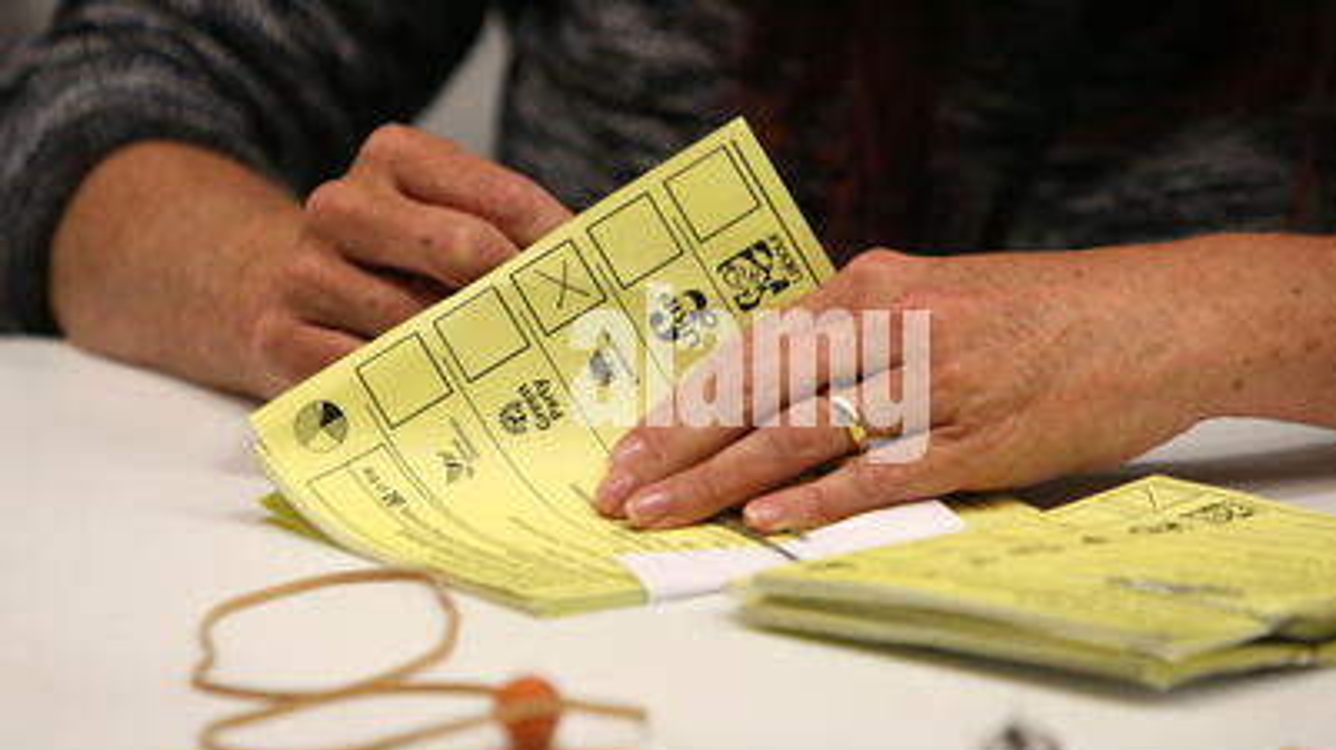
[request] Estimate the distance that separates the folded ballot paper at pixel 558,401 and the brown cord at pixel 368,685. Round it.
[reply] around 0.16 m
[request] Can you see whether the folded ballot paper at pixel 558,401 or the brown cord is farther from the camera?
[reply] the folded ballot paper
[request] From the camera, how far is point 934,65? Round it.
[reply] around 0.91 m
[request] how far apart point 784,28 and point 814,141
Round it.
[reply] around 0.05 m
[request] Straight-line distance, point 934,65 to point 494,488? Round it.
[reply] around 0.33 m
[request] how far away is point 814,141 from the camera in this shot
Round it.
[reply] around 0.94 m
